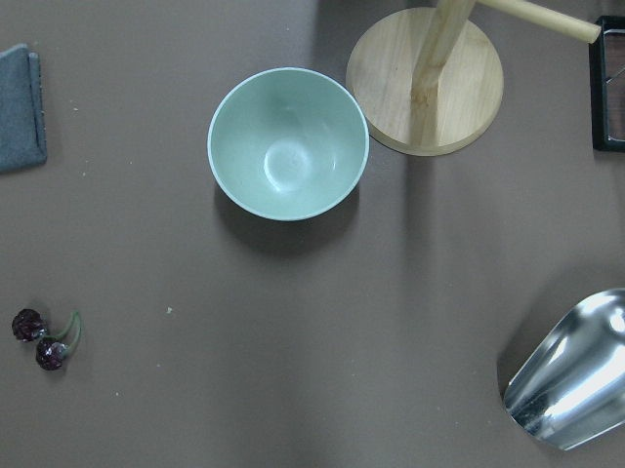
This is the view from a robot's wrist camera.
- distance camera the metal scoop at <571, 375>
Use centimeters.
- 37.0 centimeters.
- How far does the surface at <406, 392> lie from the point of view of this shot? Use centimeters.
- 39.0 centimeters.
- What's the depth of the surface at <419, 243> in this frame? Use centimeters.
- 41.3 centimeters.
